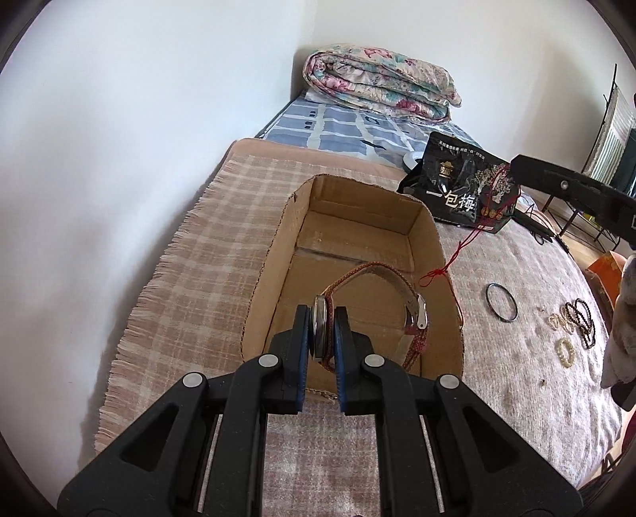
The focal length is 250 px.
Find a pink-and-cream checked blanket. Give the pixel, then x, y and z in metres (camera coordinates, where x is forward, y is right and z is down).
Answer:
(199, 286), at (0.242, -0.130, 0.039)

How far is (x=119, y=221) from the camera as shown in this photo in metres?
0.191

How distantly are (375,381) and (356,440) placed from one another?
152 mm

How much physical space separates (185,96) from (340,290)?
324mm

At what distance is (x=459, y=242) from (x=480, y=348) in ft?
0.633

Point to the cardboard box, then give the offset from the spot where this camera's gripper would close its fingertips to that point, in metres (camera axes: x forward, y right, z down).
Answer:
(286, 247), offset (0.130, -0.034, -0.039)

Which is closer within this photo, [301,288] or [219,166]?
[301,288]

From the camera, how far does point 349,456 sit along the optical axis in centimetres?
15.2

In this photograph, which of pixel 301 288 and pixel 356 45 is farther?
pixel 356 45

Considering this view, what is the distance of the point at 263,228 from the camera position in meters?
0.321

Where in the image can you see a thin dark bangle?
(501, 301)

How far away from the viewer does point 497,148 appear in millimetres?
1388

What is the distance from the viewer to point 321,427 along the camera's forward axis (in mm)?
168

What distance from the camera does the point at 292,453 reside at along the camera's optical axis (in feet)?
0.489

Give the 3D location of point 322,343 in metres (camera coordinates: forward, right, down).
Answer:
(0.103, 0.001, 0.041)

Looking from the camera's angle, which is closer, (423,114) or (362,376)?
(362,376)

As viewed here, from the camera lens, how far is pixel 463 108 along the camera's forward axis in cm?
124.2

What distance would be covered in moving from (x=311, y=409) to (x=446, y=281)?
0.178m

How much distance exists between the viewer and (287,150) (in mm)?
490

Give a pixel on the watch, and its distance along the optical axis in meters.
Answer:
[372,306], 0.256 meters

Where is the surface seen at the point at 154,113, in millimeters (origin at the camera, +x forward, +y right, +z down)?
(199, -187, -156)
